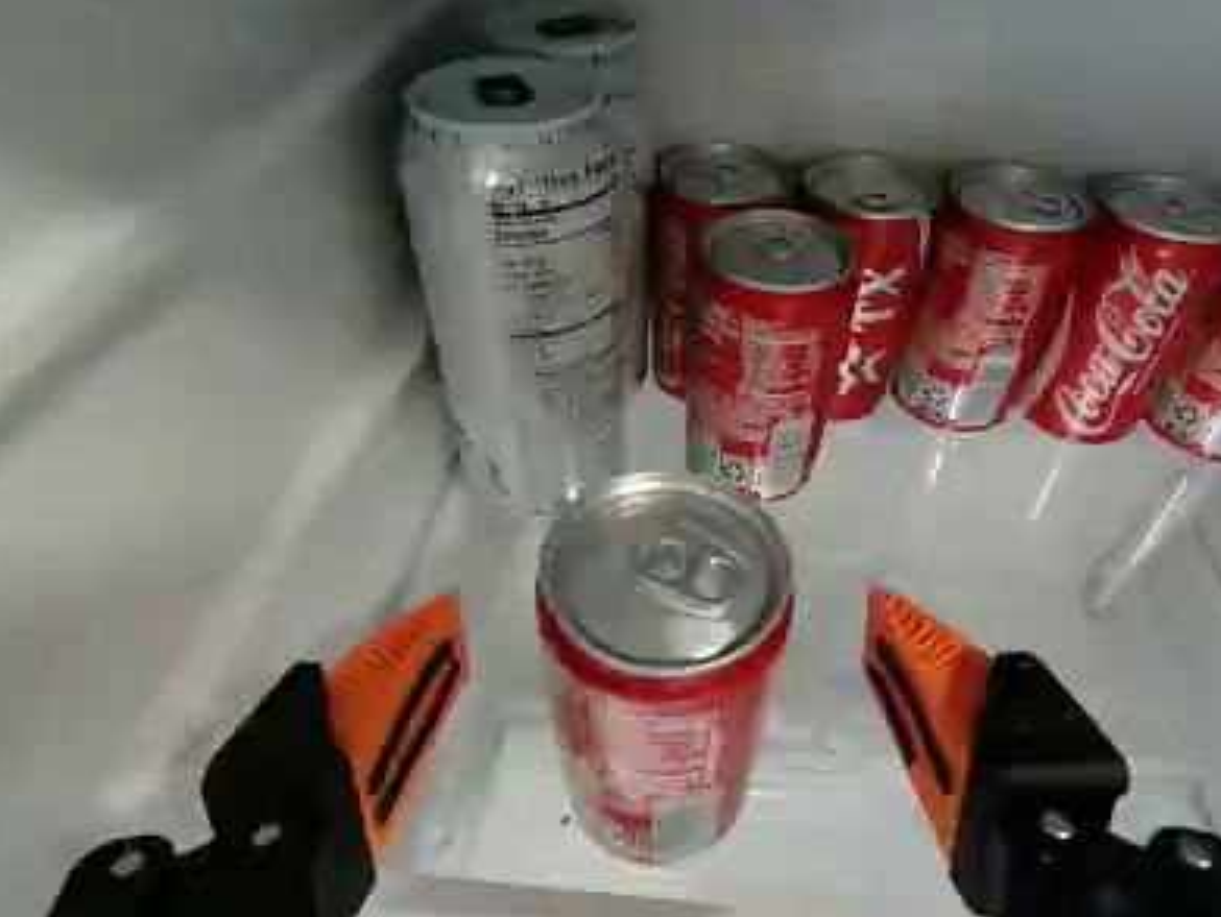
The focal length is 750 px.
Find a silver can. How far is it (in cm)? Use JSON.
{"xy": [515, 161], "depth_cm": 19.5}
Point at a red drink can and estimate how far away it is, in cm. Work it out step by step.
Pixel: (777, 270)
Endpoints: (696, 347), (833, 360)
Size in the image = sqrt((833 - 696)^2 + (360 - 347)^2) = 138 px
True size ≈ 4.8 cm
Depth = focal length * true size / size in the image = 750 * 4.8 / 138 = 26.1 cm
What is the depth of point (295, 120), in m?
0.18
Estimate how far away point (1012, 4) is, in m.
0.26
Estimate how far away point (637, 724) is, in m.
0.15
